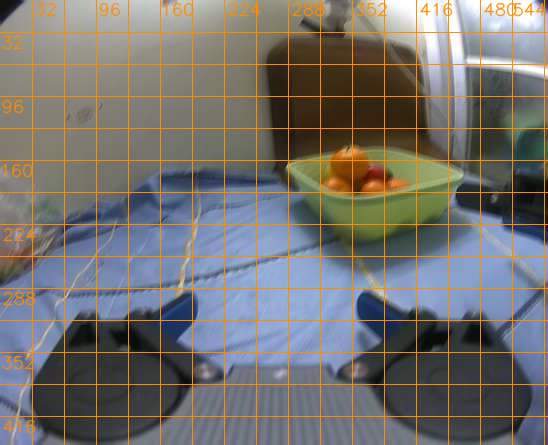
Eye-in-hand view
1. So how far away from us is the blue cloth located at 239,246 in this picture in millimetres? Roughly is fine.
around 261 millimetres
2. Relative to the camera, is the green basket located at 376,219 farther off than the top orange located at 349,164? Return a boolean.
false
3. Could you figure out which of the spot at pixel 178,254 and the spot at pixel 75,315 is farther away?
the spot at pixel 178,254
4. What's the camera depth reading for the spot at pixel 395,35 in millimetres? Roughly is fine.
around 402 millimetres
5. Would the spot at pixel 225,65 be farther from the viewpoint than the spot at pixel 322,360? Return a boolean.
true
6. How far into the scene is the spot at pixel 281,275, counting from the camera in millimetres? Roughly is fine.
around 212 millimetres
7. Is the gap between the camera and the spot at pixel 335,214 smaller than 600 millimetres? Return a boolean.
true
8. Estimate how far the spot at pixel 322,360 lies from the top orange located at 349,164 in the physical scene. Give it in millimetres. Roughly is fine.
around 194 millimetres
